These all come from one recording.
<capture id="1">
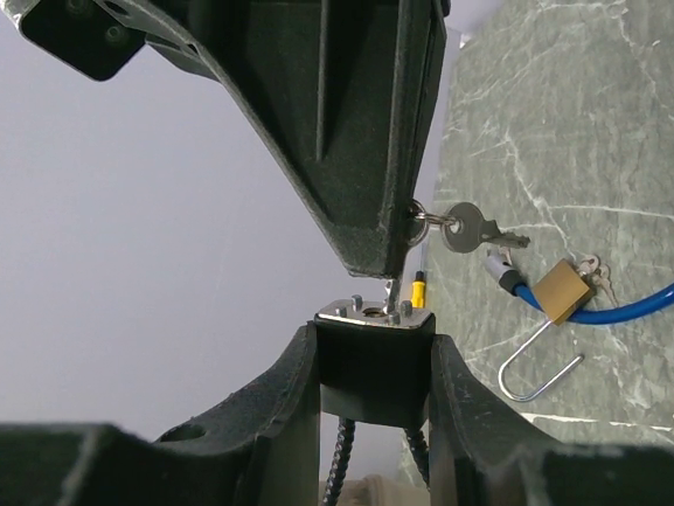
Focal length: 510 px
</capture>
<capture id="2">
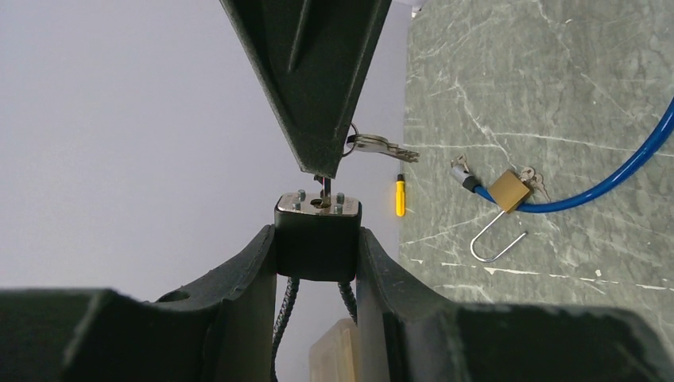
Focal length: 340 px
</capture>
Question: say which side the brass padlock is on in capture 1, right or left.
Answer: Right.

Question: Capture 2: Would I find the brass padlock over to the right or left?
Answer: Right.

